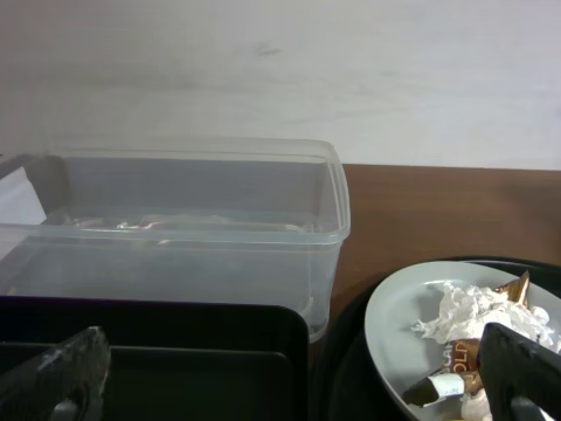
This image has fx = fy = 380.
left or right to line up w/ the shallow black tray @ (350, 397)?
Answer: Right
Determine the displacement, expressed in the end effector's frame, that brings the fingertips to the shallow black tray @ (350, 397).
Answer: 1.5 in to the right, then 6.3 in down, then 4.3 in forward
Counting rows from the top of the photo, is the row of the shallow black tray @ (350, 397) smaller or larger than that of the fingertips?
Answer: Larger
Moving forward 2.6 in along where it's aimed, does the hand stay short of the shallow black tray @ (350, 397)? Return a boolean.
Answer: True
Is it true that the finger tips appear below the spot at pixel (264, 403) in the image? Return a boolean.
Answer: False
